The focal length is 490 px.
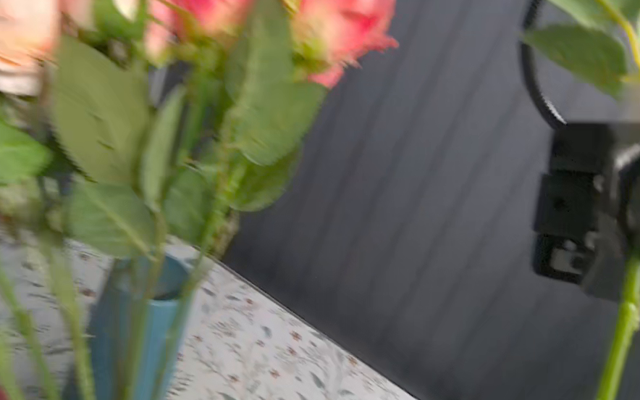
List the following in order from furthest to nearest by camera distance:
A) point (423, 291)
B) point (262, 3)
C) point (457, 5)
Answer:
point (423, 291) > point (457, 5) > point (262, 3)

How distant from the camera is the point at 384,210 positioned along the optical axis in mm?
769

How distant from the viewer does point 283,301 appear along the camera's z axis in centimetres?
87.9

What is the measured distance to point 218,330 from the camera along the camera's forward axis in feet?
2.283

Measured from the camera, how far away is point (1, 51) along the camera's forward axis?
0.711 feet

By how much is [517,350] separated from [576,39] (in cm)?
65.5

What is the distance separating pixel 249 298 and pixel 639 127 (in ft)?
2.261

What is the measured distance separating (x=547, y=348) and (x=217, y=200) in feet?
2.107

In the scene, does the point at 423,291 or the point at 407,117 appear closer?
the point at 407,117

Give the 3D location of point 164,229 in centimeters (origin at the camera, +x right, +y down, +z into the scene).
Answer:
(-7.9, 1.4, 24.7)

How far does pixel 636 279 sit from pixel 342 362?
641mm

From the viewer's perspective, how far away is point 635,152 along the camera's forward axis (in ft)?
0.443

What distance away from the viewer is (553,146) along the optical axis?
0.210 metres

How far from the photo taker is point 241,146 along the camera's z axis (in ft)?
0.824

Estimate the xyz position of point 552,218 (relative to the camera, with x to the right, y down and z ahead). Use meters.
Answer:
(0.101, 0.008, 0.213)

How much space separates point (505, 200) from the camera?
697mm

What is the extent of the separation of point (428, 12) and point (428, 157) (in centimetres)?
18.8

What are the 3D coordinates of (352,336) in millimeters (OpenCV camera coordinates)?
(56, 223, 841)

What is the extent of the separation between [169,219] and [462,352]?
64.0 cm

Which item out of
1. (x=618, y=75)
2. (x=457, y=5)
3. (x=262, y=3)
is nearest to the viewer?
(x=618, y=75)

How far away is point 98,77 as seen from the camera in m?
0.228

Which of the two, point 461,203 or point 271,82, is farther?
point 461,203

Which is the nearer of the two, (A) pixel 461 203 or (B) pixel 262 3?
(B) pixel 262 3
